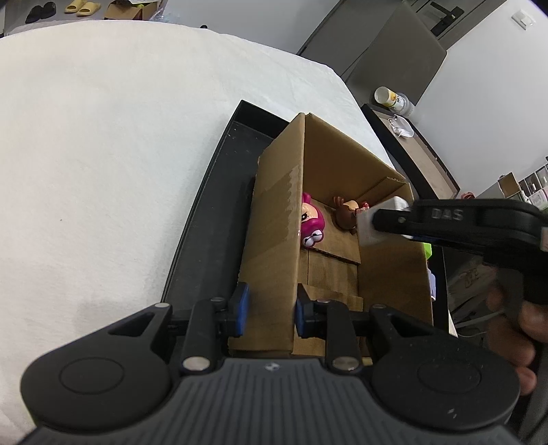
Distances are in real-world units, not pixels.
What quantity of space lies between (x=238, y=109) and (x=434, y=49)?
84.7 cm

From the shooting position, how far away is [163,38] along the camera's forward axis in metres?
0.307

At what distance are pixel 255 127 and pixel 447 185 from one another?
76.2 cm

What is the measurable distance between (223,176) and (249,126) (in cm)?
9.0

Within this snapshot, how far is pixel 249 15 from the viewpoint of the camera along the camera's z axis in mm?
1003

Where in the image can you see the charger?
[368, 227]

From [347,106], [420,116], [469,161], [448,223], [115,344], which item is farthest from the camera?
[420,116]

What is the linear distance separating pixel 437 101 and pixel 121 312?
1.075 metres

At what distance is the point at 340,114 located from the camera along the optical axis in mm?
448

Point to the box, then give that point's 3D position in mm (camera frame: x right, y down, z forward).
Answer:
(277, 246), at (3, 9, 141)

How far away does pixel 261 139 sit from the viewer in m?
0.301

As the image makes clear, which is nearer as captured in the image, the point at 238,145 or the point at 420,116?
the point at 238,145

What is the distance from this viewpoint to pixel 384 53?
0.573 metres

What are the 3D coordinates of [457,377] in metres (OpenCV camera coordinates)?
(0.050, 0.039, 0.046)

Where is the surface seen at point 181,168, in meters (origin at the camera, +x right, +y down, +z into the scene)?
(-0.087, -0.059, 0.230)

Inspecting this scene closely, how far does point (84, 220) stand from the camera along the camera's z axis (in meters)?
0.164

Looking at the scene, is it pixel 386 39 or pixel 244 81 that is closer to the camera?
pixel 244 81

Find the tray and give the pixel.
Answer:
[219,205]

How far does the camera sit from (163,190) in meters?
0.212

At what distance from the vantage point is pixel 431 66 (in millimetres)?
652
